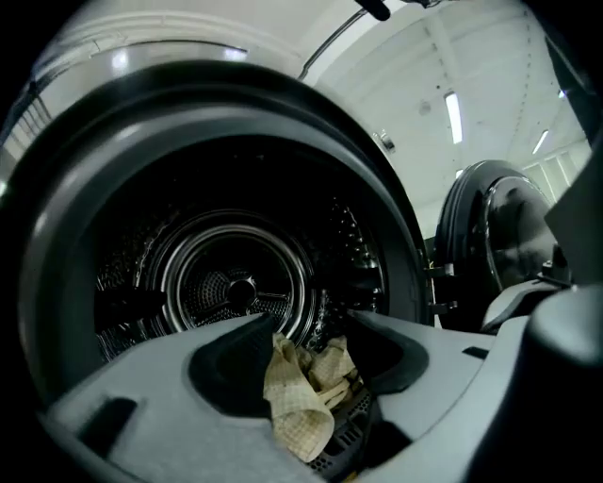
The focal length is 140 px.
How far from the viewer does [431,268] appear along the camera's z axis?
0.660ft

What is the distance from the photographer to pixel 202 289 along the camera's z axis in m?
0.39

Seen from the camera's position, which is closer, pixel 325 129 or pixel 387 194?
pixel 325 129

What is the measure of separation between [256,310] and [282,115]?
52.6 centimetres

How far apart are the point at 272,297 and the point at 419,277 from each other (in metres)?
0.46

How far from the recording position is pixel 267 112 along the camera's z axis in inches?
3.01

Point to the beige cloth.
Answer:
(300, 401)

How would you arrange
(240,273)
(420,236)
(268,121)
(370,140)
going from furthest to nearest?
(240,273), (420,236), (370,140), (268,121)

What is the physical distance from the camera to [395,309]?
245 mm

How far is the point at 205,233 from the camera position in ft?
1.33

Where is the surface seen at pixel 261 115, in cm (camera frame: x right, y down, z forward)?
(-2.9, -8.4, 7.4)

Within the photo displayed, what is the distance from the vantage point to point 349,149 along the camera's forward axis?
0.14m

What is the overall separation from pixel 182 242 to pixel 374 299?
558mm

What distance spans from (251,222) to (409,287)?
1.645 ft

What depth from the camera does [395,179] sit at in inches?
7.45

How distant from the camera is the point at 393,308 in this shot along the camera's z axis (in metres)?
0.25

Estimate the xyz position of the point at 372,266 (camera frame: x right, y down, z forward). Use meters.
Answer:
(0.152, 0.057, 0.301)

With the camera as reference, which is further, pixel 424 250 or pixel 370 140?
pixel 424 250
